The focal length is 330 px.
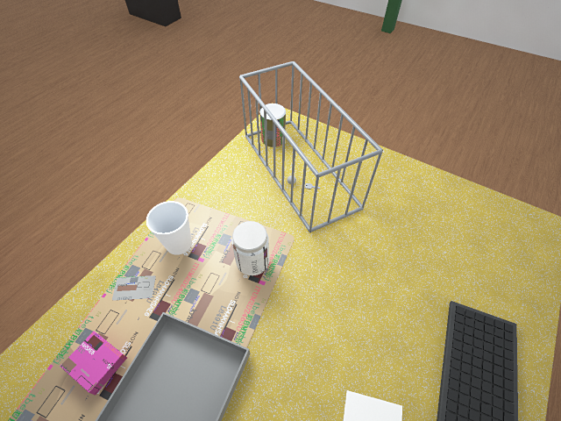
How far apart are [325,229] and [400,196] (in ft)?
0.785

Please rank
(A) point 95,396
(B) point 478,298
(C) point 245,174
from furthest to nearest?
(C) point 245,174 → (B) point 478,298 → (A) point 95,396

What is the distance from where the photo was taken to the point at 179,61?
259.2cm

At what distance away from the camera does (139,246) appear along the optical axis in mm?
807

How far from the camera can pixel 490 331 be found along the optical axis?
67.8 centimetres

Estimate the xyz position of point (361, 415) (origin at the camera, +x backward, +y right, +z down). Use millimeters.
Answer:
(-599, 145, 366)

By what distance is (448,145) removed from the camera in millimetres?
2042

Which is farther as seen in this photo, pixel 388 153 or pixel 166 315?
pixel 388 153

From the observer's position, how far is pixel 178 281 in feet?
2.471

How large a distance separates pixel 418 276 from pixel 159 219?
0.607 meters

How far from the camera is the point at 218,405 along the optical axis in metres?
0.606

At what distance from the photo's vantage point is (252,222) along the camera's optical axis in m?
0.713

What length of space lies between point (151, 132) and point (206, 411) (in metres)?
1.840

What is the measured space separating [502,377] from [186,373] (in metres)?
0.597

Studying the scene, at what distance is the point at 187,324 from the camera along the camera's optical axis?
667mm

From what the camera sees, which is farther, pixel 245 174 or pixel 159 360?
pixel 245 174

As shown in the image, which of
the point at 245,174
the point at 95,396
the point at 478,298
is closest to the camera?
the point at 95,396

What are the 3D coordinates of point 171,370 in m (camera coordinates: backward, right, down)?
(-0.640, -0.209, 0.306)

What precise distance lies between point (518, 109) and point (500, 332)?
2.177 m

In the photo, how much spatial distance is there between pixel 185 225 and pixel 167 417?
35.9 cm

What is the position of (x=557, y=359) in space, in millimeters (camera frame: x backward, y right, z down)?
(-1304, 1080, 579)

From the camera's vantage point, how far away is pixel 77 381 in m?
0.605
